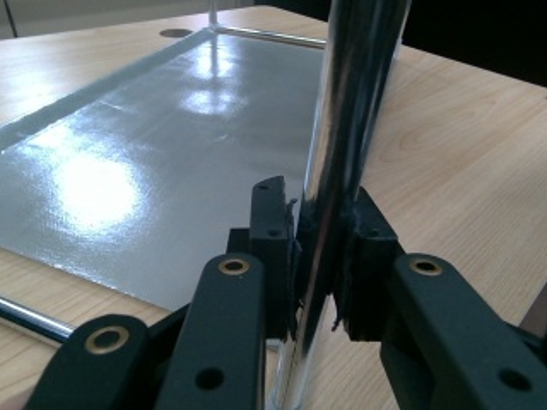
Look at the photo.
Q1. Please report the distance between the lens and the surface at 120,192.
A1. 23.9cm

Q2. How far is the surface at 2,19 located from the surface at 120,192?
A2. 149.1cm

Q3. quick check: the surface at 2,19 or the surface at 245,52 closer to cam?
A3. the surface at 245,52

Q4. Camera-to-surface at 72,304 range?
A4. 17.1cm

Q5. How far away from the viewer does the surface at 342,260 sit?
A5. 8.8cm

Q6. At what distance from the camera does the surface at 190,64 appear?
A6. 43.0cm

